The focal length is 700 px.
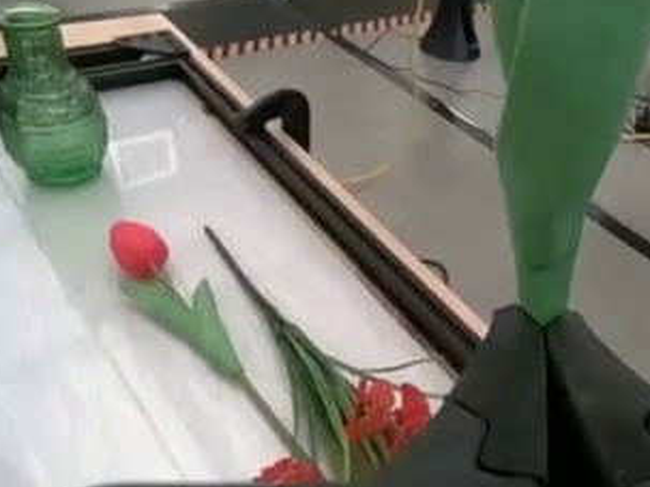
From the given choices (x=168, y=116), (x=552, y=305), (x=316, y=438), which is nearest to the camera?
(x=552, y=305)

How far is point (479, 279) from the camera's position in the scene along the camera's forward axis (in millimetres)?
1792

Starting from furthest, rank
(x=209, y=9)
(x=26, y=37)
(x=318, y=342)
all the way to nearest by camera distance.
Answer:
1. (x=209, y=9)
2. (x=26, y=37)
3. (x=318, y=342)

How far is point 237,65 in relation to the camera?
2.803 metres

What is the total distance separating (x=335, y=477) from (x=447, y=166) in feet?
6.358

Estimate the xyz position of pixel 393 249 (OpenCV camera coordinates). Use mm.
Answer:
(55, 5, 535)

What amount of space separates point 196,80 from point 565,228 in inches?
27.40

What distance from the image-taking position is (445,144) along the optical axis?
7.717ft

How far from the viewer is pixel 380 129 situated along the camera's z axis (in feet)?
7.964

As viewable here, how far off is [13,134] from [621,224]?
180.5 cm

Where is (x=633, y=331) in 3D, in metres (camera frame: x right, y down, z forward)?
(0.770, 0.224, 1.628)

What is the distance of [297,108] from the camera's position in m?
0.684

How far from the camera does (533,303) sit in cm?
9.8

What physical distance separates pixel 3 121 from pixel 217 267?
0.661 ft

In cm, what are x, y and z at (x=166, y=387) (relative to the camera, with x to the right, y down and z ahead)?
(-9.2, 8.6, 44.9)

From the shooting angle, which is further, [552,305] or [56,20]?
[56,20]

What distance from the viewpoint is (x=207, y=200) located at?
1.971 ft

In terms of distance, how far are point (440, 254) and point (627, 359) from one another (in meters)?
0.568

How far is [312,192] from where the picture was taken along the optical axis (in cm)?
59.9

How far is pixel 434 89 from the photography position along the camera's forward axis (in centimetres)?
268.0

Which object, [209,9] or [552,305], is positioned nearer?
[552,305]

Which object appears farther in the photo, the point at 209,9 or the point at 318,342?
the point at 209,9

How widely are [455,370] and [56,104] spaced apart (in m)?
0.362
